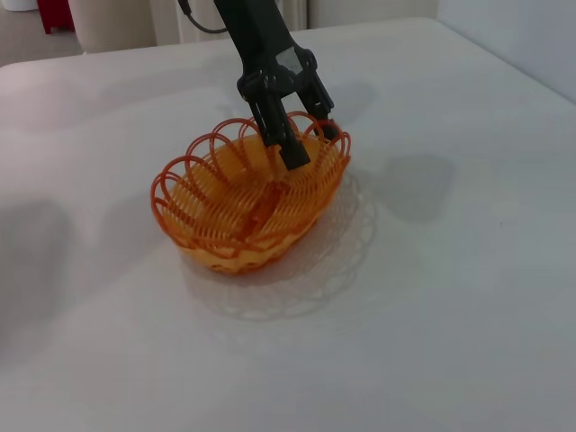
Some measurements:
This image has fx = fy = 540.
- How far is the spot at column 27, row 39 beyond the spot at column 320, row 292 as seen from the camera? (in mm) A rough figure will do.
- 2245 millimeters
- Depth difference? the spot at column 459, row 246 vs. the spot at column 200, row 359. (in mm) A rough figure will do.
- 71 millimeters
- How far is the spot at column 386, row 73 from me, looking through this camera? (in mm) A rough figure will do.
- 613 millimeters
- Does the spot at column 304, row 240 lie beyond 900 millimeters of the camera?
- no
